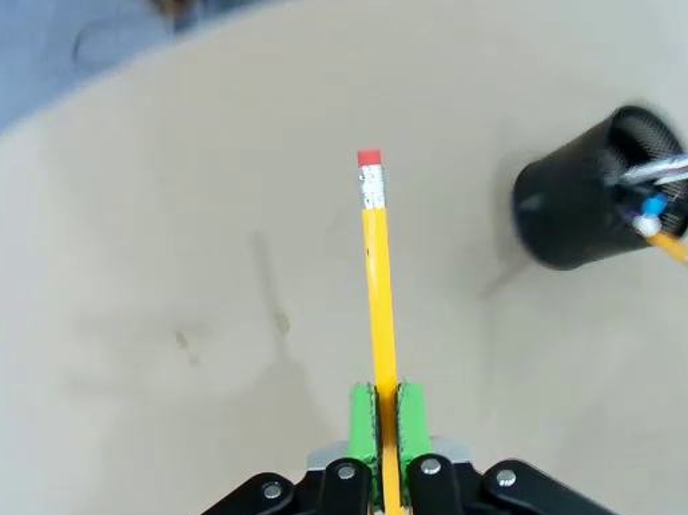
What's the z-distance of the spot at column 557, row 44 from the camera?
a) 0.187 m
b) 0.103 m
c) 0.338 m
c)
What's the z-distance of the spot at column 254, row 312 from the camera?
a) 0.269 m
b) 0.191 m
a)
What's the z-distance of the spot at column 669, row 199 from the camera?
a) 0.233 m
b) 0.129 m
a)
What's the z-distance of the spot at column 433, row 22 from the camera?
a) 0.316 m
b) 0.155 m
a)
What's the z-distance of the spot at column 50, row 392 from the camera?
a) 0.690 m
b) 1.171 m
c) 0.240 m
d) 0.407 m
c)
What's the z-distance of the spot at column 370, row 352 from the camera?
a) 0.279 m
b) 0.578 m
a)
